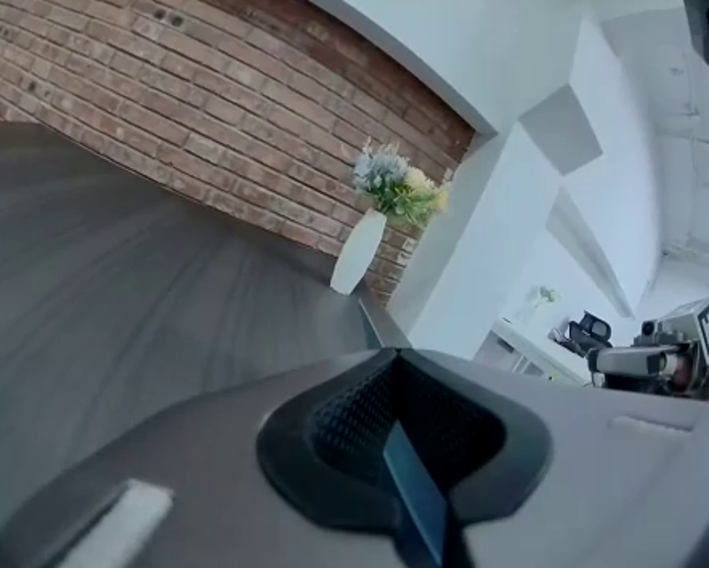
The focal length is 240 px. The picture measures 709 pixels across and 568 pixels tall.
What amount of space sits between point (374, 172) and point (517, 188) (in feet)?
1.96

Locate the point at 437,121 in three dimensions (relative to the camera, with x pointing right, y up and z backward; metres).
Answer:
(0.281, 0.573, -0.697)

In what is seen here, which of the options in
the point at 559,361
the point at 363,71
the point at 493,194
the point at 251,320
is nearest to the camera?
the point at 251,320

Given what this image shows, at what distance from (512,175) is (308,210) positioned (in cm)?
70.7

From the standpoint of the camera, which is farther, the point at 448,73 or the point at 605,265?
the point at 605,265

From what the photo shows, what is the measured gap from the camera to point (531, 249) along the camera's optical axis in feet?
2.76

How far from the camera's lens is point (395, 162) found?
0.45 m

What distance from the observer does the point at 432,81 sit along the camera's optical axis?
0.56 meters

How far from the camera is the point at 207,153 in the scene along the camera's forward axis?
22.99 inches

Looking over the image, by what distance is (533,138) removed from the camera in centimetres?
62.4

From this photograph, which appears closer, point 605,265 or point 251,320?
point 251,320

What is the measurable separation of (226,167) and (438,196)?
1.927ft

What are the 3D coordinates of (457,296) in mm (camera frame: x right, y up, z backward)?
(365, -51, -818)

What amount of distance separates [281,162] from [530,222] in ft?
3.05

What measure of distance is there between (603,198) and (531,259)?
2.259 ft

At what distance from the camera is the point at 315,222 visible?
758 mm

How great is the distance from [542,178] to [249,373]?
1.07 meters

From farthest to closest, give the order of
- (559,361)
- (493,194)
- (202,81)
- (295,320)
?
(559,361) > (493,194) > (202,81) > (295,320)

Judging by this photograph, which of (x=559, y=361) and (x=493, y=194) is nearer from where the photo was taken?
(x=493, y=194)

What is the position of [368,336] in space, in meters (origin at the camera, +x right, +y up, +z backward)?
(0.024, -0.099, -0.461)

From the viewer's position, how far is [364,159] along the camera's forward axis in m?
0.47

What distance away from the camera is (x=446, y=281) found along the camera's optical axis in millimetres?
775

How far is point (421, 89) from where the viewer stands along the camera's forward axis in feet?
2.07
